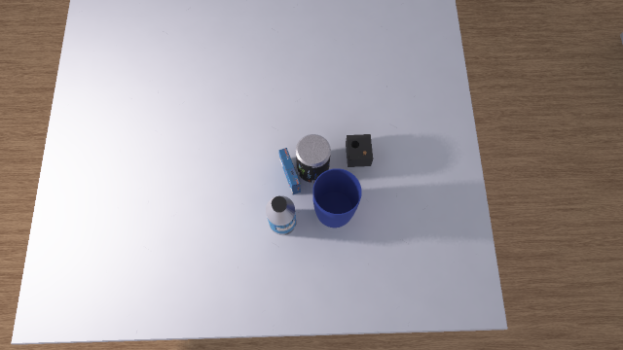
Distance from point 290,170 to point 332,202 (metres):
0.122
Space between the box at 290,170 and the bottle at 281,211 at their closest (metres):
0.037
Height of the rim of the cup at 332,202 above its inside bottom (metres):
0.125
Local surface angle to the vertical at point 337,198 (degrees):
89
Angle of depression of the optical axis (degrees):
70
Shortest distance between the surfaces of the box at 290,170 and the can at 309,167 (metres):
0.009
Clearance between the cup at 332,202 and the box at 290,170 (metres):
0.039
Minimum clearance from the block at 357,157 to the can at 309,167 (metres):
0.043
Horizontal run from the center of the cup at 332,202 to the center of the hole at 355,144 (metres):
0.148
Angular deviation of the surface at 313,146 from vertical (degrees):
90
